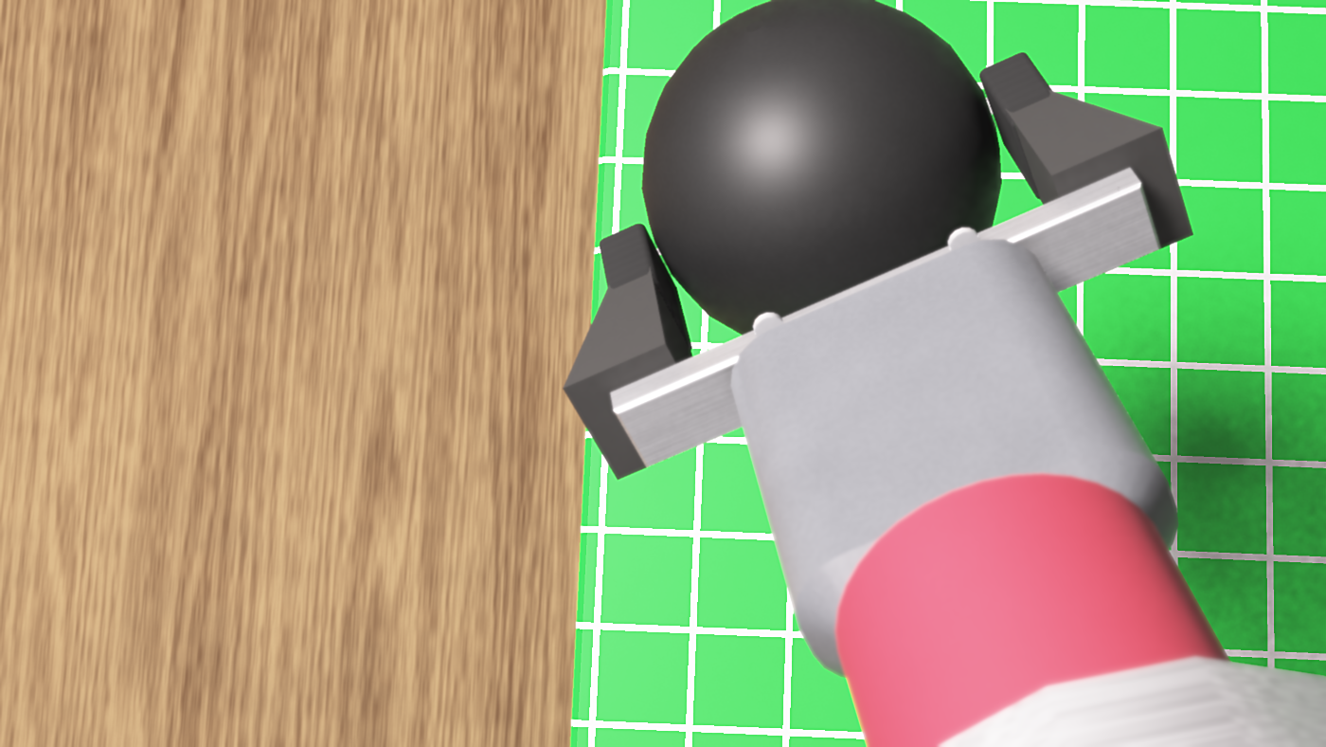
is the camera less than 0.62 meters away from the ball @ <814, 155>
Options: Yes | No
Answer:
Yes
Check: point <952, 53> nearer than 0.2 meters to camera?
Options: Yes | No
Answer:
No
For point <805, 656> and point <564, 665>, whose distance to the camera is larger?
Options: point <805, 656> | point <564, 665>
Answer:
point <564, 665>
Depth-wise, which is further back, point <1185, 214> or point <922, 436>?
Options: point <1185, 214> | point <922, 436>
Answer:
point <1185, 214>
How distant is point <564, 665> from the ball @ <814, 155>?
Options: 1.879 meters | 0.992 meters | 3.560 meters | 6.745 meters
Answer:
0.992 meters
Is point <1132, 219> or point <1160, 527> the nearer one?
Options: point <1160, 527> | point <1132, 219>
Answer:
point <1160, 527>
